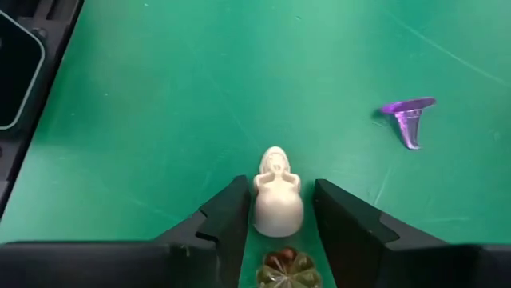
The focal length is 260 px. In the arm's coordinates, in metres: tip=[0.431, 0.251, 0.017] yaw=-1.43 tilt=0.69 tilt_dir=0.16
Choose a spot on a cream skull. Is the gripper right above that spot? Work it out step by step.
Cream skull: pixel (278, 196)
Spot straight below the gripper: (284, 189)
Gap right in the image ≈ -0.004 m
Gap up in the image ≈ -0.006 m
Image right, in the arm's axes = (cos(yaw), sin(yaw)) = (cos(-1.43), sin(-1.43)) = (0.140, -0.990)
Image up, in the arm's axes = (-sin(yaw), cos(yaw)) = (0.990, 0.140)
Move = gap right · image right + gap up · image up = -0.004 · (0.140, -0.990) + (-0.006) · (0.990, 0.140) = (-0.006, 0.003) m
Target = tip + move = (0.431, 0.251) + (-0.006, 0.003) = (0.425, 0.254) m
Distance to move = √((-0.006)² + 0.003²) = 0.007 m
Lined up (within 0.02 m)? 0.007 < 0.02, so yes
